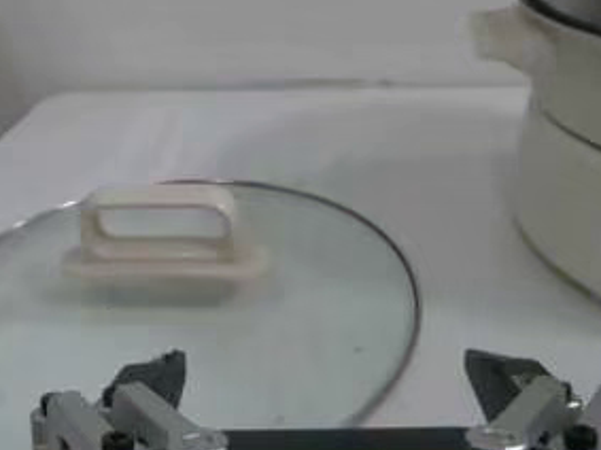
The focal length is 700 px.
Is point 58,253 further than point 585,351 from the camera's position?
Yes

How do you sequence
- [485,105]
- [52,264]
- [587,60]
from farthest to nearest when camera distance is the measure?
[485,105] → [52,264] → [587,60]

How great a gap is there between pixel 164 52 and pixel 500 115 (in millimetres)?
343

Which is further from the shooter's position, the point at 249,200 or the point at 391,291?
the point at 249,200

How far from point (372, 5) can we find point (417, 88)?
0.095 meters

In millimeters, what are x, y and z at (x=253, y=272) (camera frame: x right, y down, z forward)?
(-26, 26, 380)

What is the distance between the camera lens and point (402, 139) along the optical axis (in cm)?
60.0

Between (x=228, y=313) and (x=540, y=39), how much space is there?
0.224 meters

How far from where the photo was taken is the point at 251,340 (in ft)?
1.214

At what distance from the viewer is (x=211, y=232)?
40.1cm

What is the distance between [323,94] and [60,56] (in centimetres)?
28.1

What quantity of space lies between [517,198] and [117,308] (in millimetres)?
254

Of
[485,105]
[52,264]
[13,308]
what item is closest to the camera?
[13,308]

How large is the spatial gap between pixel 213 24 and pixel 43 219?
1.001ft

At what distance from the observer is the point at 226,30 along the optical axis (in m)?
0.703

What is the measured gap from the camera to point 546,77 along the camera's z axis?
37.7 centimetres

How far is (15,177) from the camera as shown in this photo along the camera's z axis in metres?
0.557

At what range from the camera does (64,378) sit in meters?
0.346

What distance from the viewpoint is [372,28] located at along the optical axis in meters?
0.693

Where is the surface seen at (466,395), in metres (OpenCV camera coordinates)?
(0.078, 0.080, 0.333)

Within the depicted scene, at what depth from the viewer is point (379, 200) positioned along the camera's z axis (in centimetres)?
50.4

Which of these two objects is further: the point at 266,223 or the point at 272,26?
the point at 272,26

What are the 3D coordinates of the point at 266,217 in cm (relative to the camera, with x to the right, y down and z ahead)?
(-2.4, -0.5, 48.0)
